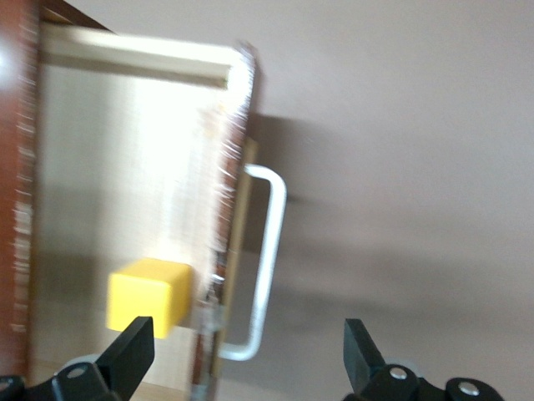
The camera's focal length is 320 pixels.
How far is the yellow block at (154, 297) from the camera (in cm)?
27.3
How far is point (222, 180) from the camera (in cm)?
22.4
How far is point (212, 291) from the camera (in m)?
0.248
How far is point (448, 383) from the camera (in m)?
0.098
